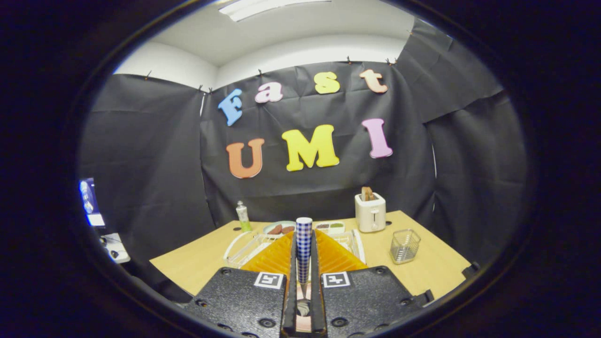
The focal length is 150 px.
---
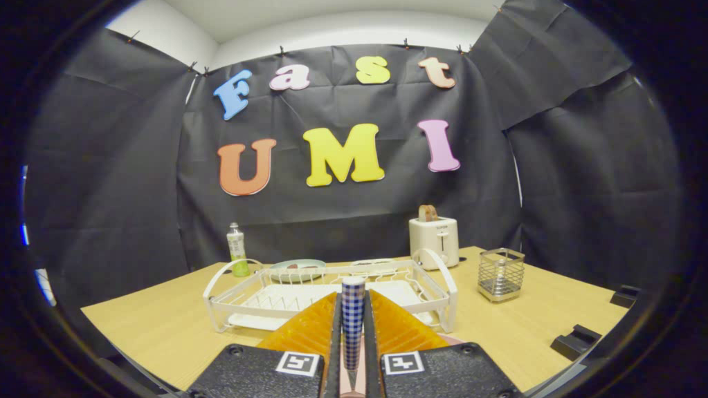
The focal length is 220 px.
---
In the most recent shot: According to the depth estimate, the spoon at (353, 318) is 4.4 inches from the camera.
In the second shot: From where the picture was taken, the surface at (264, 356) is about 2.2 inches away.
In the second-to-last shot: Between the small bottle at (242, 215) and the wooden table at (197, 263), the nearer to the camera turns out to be the wooden table.
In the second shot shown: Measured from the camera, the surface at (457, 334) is 9.6 inches away.
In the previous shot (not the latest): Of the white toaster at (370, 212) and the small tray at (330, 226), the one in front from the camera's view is the white toaster.
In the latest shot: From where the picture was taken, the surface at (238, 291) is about 14.8 inches away.
